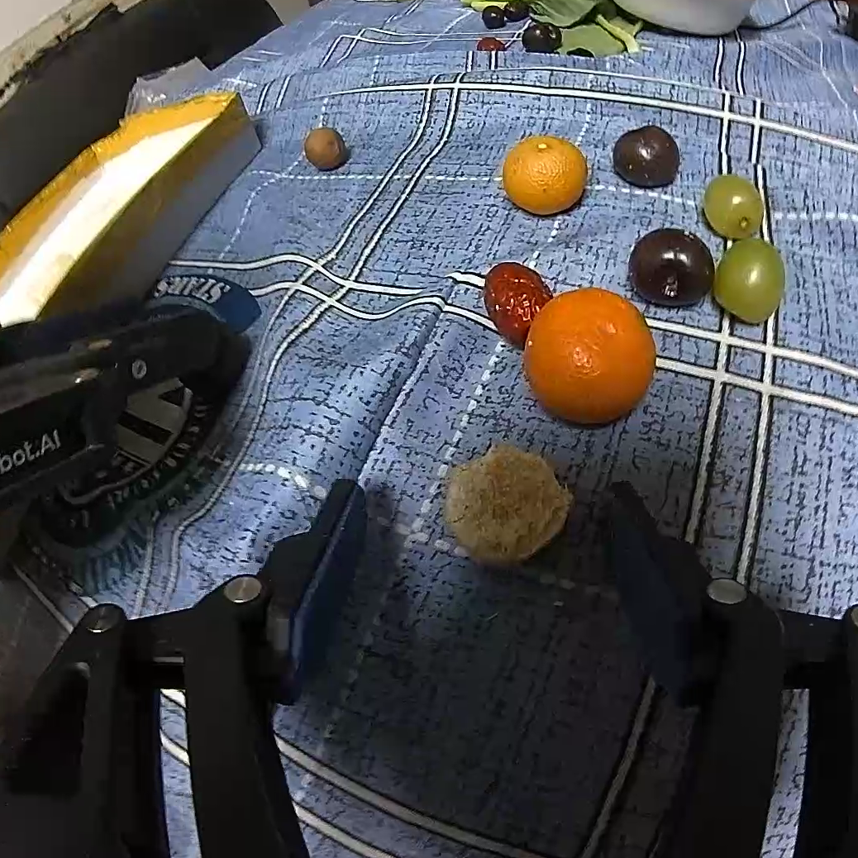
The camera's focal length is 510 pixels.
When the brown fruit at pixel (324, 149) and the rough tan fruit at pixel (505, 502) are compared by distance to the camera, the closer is the rough tan fruit.
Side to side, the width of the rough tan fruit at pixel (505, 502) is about 2.9 centimetres.
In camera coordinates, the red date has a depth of 15.1 centimetres.
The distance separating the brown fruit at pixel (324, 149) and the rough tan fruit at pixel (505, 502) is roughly 20.5 centimetres.
